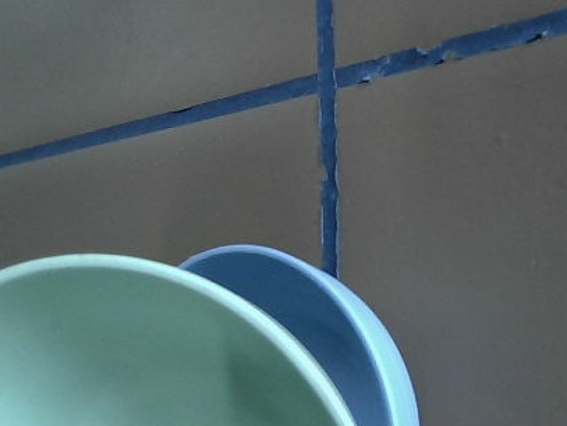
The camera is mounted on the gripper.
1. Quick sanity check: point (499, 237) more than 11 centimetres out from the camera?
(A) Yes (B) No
A
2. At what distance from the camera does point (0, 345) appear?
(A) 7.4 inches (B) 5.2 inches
A
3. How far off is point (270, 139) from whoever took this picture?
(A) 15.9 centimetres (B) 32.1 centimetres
B
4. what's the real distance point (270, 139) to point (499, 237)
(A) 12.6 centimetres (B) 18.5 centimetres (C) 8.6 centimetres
A
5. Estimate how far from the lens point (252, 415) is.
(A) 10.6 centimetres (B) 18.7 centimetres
B
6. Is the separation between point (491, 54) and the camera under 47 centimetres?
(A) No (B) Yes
B
